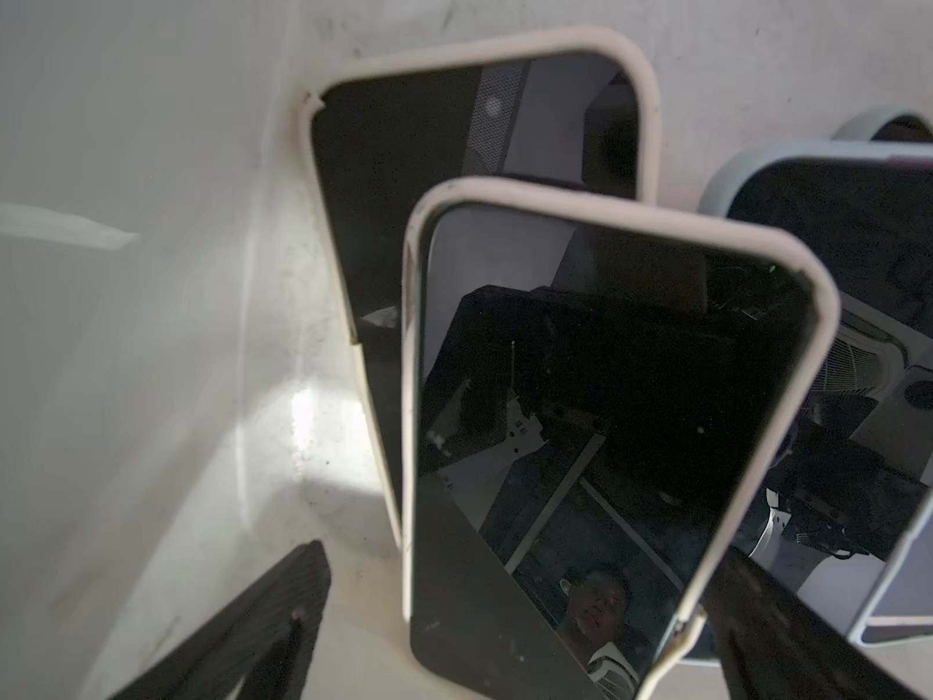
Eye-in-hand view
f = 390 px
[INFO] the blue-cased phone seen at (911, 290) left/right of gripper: Right.
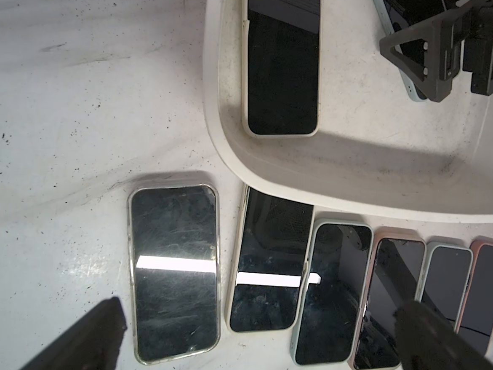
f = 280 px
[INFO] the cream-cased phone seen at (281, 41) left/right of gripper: Right.
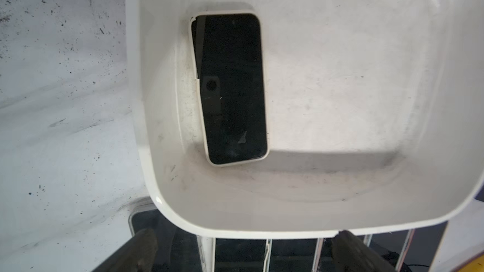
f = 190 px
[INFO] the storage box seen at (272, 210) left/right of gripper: Right.
